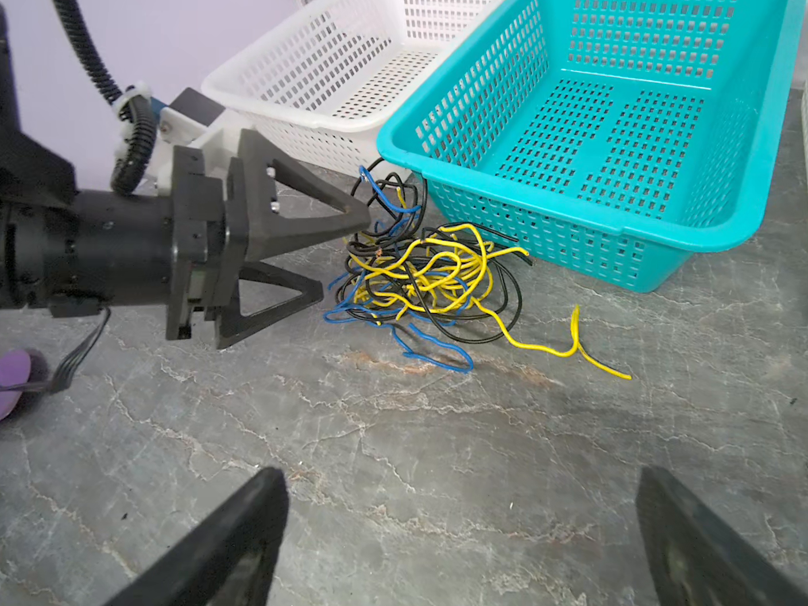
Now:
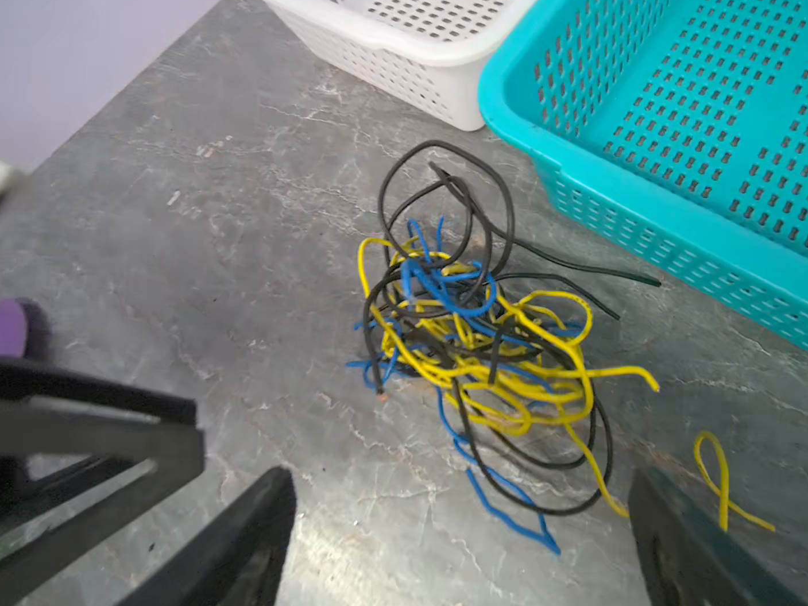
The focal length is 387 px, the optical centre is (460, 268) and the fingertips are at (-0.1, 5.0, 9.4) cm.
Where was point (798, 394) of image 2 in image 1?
[621, 317]
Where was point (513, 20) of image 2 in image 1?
[404, 98]
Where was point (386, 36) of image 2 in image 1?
[323, 119]
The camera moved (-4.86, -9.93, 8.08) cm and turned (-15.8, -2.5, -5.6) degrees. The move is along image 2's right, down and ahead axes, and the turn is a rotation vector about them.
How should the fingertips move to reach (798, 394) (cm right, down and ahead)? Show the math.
Same point in image 1: (621, 317)
Lens distortion: small
With the camera's turn undone = (621, 317) rotated by (15.8, 2.5, 5.6) degrees = (640, 226)
Disparity in y = 226 - 394 = -168 px
Pixels from centre = 226 - 268 = -42 px
Depth = (focal length × move down - pixels from centre × move ahead) / disparity = (387 × (-9.93) - (-42) × 8.08) / (-168) = (-3842.91 - (-339.36)) / (-168) = -3503.55 / (-168) = 20.9 cm
Right of the camera ≈ 18.2 cm
Down from the camera ≈ 6.4 cm
From the fingertips = (right, down, depth) - fingertips = (18.2, 6.4, 20.9) - (-0.1, 5.0, 9.4) = (18.3, 1.4, 11.5) cm
If I closed now, would that point be between the fingertips? no
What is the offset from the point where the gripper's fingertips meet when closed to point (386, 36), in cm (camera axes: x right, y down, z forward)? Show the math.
Same point in image 1: (323, 119)
Lens distortion: small
With the camera's turn undone = (323, 119) rotated by (15.8, 2.5, 5.6) degrees = (343, -33)
Disparity in y = -33 - 36 = -69 px
Pixels from centre = -33 - 268 = -301 px
Depth = (focal length × move down - pixels from centre × move ahead) / disparity = (387 × (-9.93) - (-301) × 8.08) / (-69) = (-3842.91 - (-2432.08)) / (-69) = -1410.83 / (-69) = 20.4 cm
Right of the camera ≈ -4.0 cm
Down from the camera ≈ -11.4 cm
From the fingertips = (right, down, depth) - fingertips = (-4.0, -11.4, 20.4) - (-0.1, 5.0, 9.4) = (-3.9, -16.4, 11.0) cm
If I closed now, would that point be between the fingertips? no
